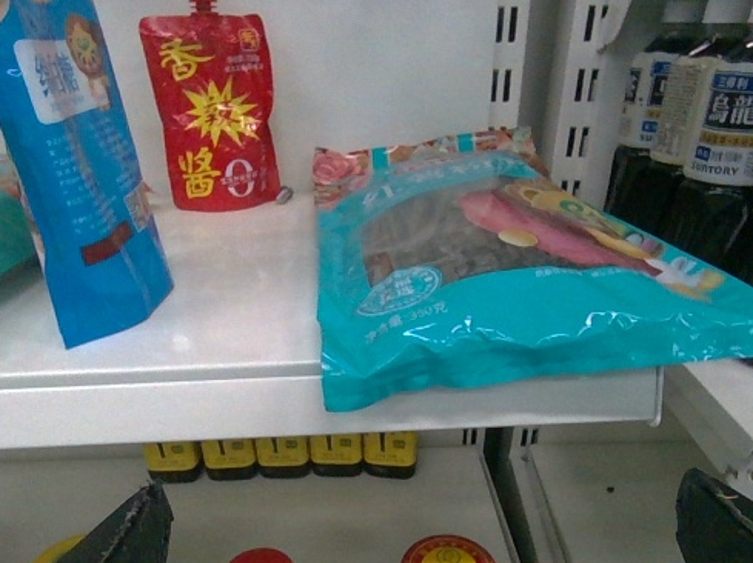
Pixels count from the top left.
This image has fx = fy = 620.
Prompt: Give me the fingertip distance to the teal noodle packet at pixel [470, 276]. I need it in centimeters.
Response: 20.7 cm in a straight line.

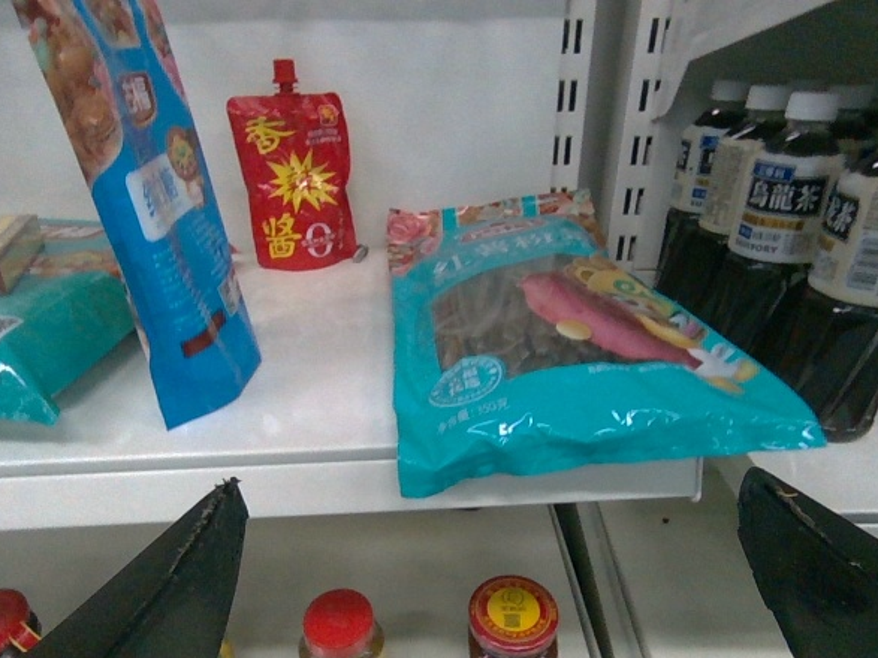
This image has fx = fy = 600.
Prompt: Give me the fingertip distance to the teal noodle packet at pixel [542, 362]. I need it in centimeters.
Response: 22.3 cm in a straight line.

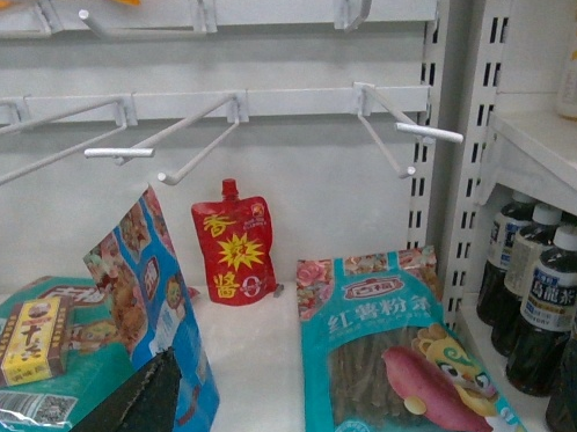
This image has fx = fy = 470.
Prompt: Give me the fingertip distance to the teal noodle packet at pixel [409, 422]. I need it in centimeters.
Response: 33.8 cm in a straight line.

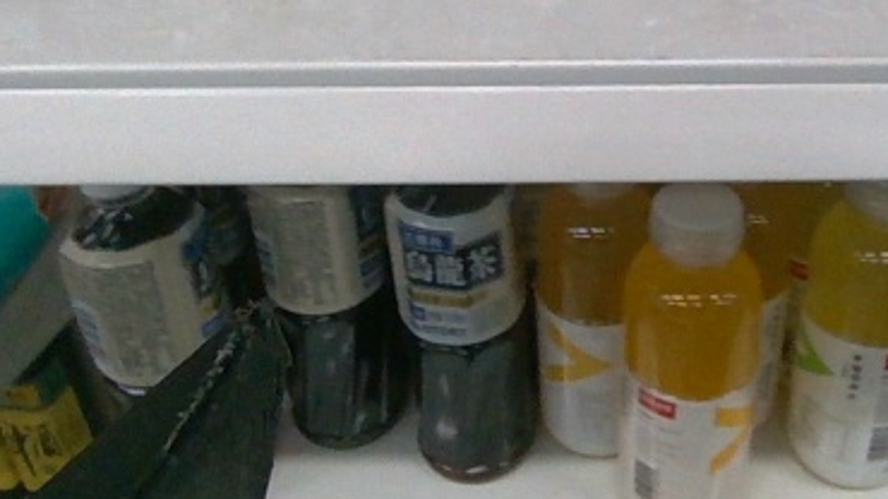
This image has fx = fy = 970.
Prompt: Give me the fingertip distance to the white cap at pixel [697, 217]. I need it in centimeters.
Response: 31.2 cm in a straight line.

